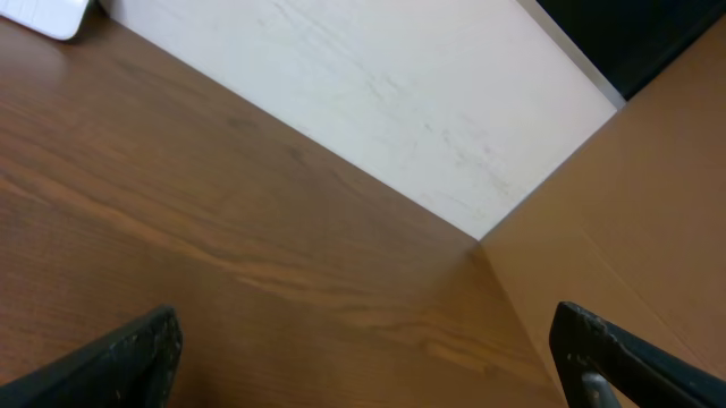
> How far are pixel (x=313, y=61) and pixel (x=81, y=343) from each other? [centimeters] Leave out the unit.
43.9
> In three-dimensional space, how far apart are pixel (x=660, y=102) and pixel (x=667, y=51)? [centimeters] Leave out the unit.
8.3
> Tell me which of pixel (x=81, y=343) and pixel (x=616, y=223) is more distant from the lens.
pixel (x=616, y=223)
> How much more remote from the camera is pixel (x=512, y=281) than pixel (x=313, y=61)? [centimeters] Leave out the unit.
12.8
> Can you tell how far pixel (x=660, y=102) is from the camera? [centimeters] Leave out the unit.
58.2
